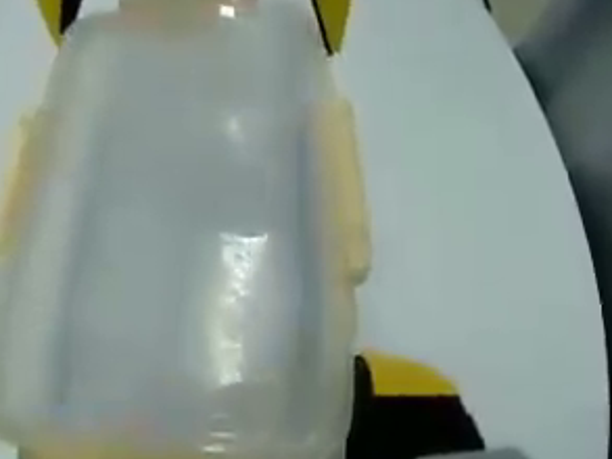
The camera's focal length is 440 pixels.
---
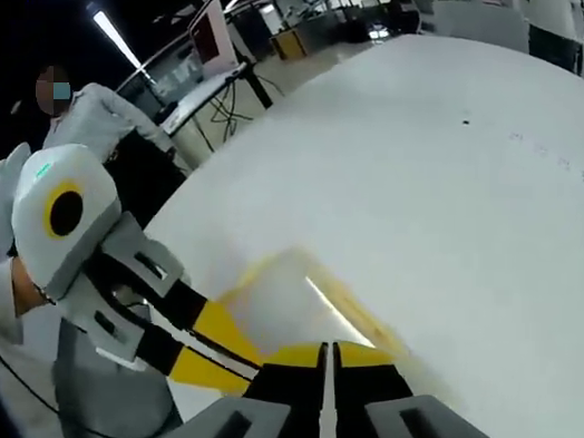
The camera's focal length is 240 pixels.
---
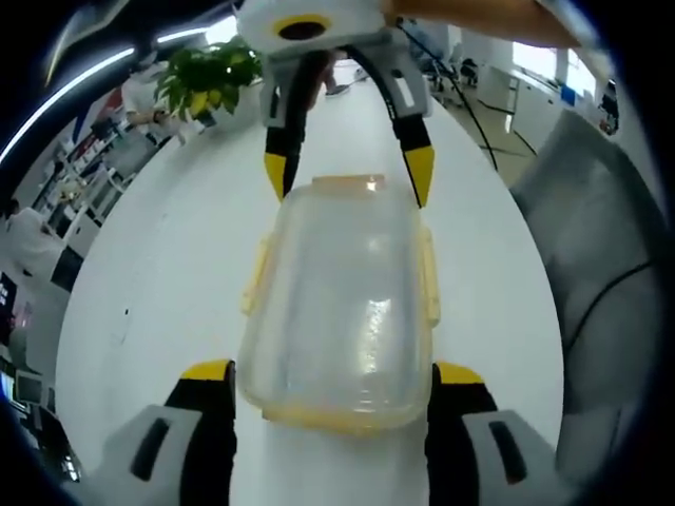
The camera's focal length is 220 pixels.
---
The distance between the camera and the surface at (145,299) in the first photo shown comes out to 129 millimeters.
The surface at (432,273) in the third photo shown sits 124 millimeters from the camera.
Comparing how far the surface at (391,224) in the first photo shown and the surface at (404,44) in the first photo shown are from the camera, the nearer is the surface at (391,224) in the first photo shown.
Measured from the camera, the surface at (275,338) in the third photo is 133 millimeters away.
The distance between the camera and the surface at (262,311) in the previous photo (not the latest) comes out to 245 millimeters.
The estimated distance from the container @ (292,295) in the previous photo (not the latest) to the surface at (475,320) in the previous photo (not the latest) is 181 millimeters.
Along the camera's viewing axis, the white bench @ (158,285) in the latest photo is 255 millimeters out.
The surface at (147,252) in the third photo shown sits 305 millimeters from the camera.
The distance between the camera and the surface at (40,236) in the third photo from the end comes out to 126 millimeters.
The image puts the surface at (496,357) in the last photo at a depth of 141 millimeters.
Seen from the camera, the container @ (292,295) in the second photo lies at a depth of 239 millimeters.
